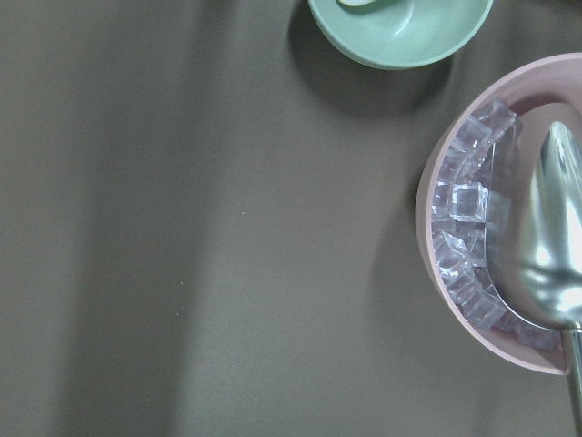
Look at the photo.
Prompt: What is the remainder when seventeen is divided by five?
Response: The remainder is two.

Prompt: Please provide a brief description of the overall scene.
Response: Two containers rest on a plain grey surface, much of which is empty. A pink bowl at the right holds clear, ice-like cubes and has a shiny metal utensil over it. A pale green bowl at the top edge is only partly in view and contains a light-coloured object.

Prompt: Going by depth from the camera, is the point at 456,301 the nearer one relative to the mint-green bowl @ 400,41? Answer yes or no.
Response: yes

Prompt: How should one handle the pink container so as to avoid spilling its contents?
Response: It should be kept level and moved slowly, with a secure grip on its sides.

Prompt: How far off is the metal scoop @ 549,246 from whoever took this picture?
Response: 26 centimeters

